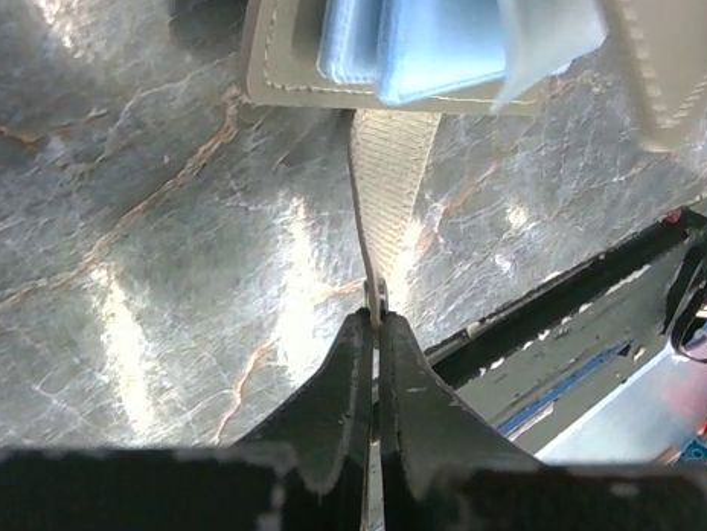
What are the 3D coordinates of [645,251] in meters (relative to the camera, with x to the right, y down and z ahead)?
(0.161, -0.008, 0.355)

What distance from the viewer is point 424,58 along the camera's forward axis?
11.1 centimetres

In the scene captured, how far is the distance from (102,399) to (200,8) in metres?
0.088

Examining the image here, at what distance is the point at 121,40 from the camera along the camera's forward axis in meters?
0.110

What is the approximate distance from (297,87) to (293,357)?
92 millimetres

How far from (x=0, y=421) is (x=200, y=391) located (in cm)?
4.7

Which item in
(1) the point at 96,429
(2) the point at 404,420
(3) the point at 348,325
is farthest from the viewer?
(1) the point at 96,429

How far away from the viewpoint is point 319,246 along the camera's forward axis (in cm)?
16.9

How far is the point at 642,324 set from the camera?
0.394 m

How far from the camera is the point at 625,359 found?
0.402 meters

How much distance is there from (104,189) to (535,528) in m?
0.110

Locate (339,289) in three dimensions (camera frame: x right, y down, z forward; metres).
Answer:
(-0.004, 0.006, 0.185)

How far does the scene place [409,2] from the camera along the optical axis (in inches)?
4.05

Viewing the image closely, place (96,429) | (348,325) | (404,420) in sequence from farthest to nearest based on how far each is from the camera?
(96,429), (348,325), (404,420)

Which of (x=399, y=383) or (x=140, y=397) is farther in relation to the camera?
(x=140, y=397)

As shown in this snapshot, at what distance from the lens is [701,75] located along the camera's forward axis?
102 mm

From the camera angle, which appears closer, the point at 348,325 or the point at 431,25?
the point at 431,25

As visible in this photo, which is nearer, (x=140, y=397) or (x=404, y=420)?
(x=404, y=420)

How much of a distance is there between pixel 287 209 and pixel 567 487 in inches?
5.06

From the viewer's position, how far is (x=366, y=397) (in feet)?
0.318

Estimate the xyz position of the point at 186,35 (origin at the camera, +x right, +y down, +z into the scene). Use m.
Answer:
(-0.029, -0.040, 0.116)

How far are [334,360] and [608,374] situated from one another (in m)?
0.335

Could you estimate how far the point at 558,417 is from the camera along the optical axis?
0.379 m
